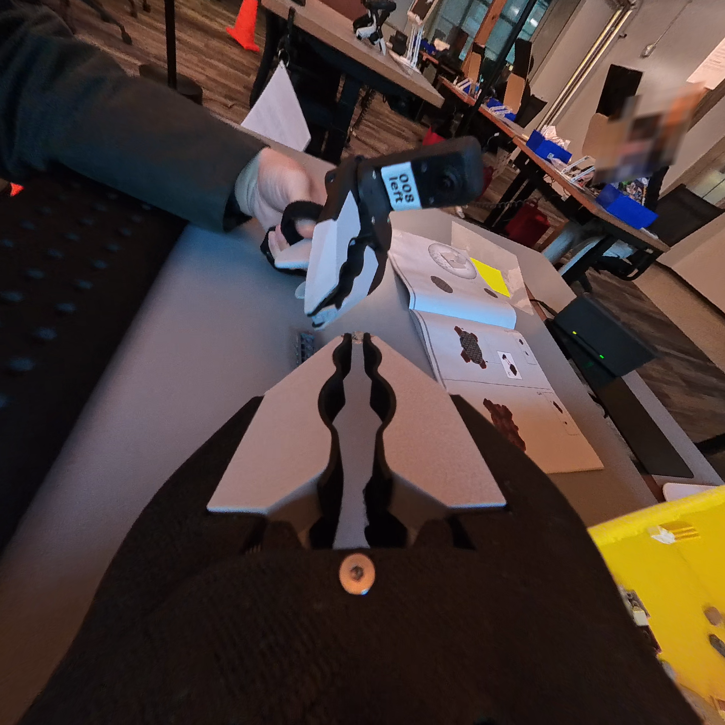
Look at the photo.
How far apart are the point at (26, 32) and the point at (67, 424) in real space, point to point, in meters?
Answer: 0.305 meters
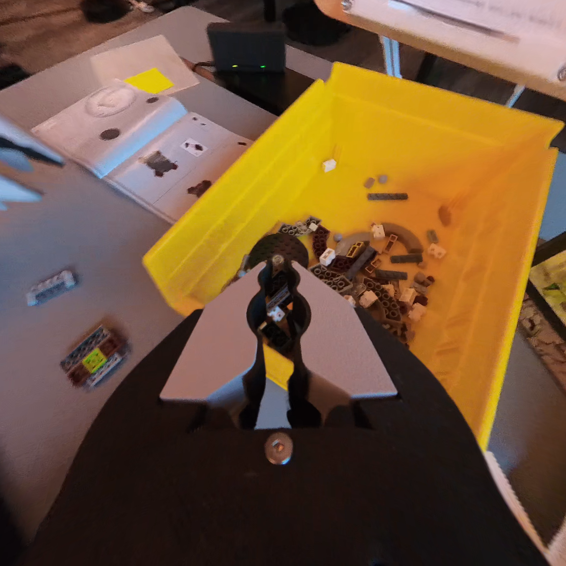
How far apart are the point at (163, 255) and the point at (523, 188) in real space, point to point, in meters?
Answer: 0.282 meters
